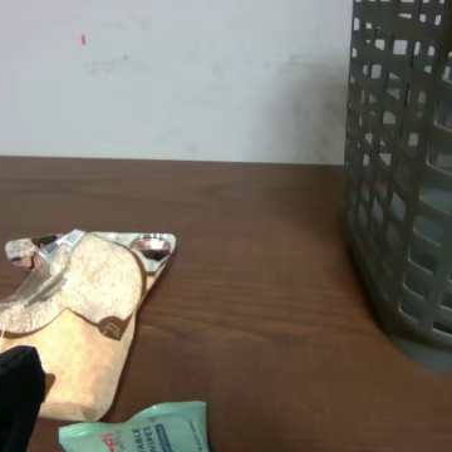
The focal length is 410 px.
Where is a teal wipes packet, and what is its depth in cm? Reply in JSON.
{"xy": [166, 428], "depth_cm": 22.6}
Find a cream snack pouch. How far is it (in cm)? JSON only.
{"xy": [65, 315], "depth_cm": 30.9}
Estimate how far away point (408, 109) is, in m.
0.237
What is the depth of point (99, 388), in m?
0.271
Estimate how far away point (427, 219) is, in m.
0.253
